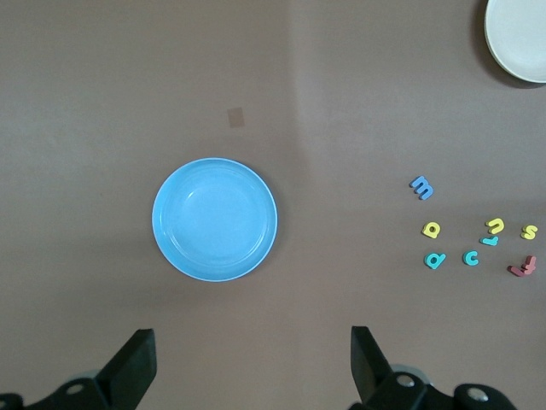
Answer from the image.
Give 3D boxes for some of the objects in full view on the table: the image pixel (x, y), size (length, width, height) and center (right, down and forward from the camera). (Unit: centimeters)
blue plate: [214, 219], [19.4, 19.3, 2.1], [-9.3, 2.5, 53.9] cm

